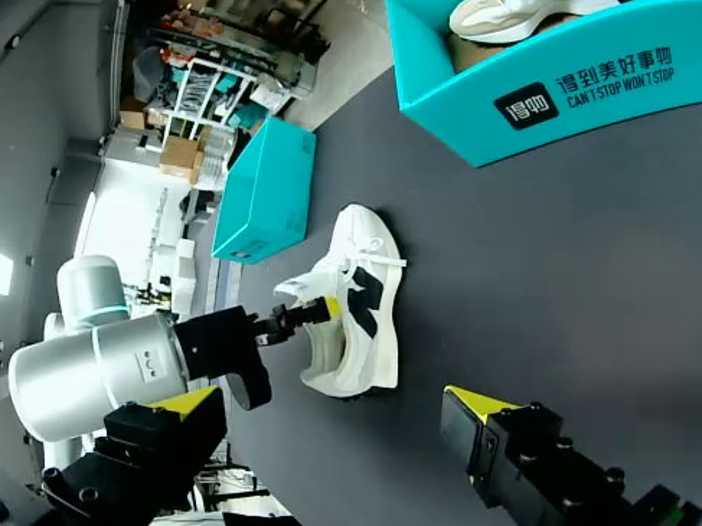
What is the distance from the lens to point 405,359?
38.9 cm

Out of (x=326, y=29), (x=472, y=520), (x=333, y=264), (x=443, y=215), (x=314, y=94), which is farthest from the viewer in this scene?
(x=326, y=29)

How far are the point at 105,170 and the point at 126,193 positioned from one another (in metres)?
0.616

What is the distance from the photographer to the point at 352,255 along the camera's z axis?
0.405 m

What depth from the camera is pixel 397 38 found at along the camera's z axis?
1.009 feet

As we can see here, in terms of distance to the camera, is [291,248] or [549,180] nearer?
[549,180]

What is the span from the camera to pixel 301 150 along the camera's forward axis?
0.718m

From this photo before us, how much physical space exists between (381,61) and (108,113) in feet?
14.622

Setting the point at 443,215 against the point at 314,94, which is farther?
the point at 314,94

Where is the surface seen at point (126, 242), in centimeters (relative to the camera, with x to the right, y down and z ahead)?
(-343.7, -36.9, 372.0)

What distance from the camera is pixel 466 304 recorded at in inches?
13.18

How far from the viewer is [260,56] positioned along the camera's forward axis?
2686 millimetres

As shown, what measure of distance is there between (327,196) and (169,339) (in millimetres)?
474

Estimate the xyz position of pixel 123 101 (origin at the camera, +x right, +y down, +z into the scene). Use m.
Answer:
(-3.371, -2.538, 3.128)

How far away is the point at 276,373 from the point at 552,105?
73.8 centimetres

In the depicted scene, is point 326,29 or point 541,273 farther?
point 326,29

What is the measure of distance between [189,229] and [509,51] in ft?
15.268

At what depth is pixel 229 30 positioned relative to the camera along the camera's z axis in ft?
8.097

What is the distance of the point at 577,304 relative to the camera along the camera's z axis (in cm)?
22.9

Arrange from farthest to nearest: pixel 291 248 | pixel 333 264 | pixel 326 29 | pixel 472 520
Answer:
pixel 326 29, pixel 291 248, pixel 333 264, pixel 472 520

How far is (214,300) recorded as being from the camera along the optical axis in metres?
1.388

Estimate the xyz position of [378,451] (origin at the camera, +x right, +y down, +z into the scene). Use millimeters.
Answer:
(44, 277, 383)

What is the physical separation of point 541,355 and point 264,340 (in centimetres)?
29.1
